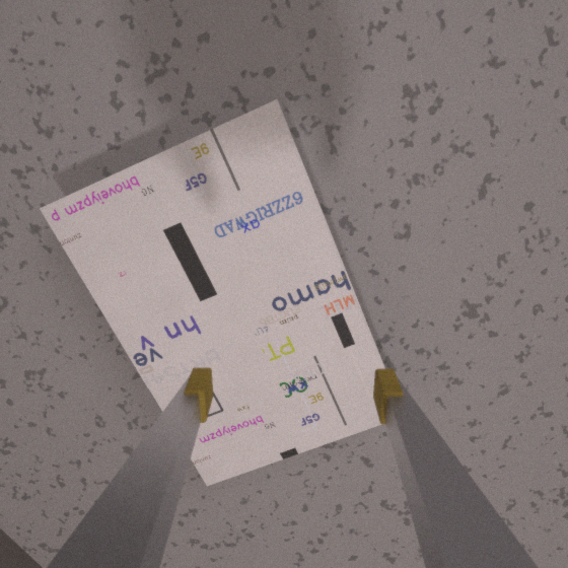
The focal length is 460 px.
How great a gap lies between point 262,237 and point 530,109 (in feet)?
0.52

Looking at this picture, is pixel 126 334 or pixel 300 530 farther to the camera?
pixel 300 530

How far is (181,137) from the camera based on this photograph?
9.86 inches

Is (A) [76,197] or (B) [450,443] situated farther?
(B) [450,443]

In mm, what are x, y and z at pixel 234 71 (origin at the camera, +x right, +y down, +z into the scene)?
(-25, -110, 240)

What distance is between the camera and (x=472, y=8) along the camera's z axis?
0.23 m

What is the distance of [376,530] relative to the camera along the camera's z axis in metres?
0.34

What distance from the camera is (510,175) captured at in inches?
10.15

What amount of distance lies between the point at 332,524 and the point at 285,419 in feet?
0.39

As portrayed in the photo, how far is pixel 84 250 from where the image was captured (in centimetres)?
24.2

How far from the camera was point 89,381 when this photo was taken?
0.30 metres

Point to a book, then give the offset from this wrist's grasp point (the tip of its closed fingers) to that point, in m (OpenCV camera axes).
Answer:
[229, 291], offset (-0.032, -0.029, 0.095)

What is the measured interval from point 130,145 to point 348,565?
0.34 metres

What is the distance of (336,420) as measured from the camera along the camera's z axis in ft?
0.91

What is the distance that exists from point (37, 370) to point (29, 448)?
0.205ft

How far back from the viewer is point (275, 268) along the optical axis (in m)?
0.25

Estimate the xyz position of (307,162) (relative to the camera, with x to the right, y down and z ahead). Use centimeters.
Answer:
(1.3, -6.7, 25.5)

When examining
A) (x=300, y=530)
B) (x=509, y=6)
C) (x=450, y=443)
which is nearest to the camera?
(x=509, y=6)
